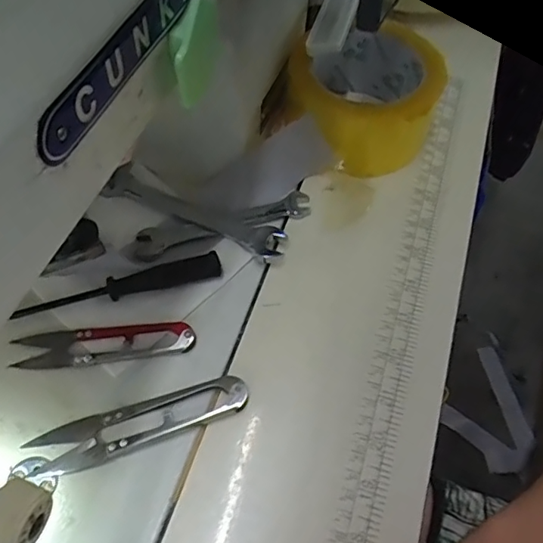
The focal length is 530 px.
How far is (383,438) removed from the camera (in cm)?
29.1

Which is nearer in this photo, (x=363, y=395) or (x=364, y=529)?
(x=364, y=529)

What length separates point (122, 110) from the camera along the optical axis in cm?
19.5

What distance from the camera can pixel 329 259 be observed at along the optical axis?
0.345 meters

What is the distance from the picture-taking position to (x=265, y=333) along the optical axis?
321 millimetres

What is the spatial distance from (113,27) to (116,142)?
0.042 metres

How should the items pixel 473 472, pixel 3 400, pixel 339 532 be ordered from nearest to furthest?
pixel 339 532 → pixel 3 400 → pixel 473 472

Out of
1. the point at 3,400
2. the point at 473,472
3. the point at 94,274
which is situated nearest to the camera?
the point at 3,400

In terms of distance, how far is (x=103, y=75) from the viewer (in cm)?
17.3

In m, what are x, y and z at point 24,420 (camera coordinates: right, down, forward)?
(-0.134, 0.081, 0.289)

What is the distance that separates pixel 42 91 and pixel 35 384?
200 millimetres

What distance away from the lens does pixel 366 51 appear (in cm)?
39.8

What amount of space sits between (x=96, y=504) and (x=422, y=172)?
30.2 centimetres

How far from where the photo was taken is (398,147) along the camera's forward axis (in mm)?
381

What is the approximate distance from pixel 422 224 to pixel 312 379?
0.138 meters

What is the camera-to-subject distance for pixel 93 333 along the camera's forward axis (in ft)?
1.026

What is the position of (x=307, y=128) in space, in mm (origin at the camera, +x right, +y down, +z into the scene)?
(24, -96, 358)

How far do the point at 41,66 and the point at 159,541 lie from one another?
0.733 ft

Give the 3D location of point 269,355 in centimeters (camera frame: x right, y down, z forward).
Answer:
(-0.1, 4.9, 31.2)

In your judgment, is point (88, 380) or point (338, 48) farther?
point (338, 48)

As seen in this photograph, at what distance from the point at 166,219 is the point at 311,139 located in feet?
0.367

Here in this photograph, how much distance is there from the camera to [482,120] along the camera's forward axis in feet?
1.618

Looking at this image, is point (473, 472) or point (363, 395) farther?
point (473, 472)
